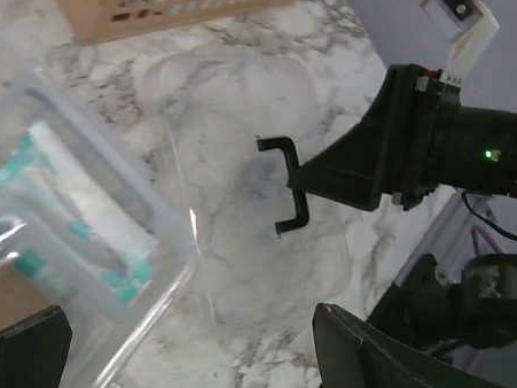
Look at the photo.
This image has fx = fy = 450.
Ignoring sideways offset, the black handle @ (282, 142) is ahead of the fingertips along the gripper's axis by 9.1 inches.
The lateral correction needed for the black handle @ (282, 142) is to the right.
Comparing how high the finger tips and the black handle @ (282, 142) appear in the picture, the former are lower.
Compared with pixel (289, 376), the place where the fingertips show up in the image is higher.
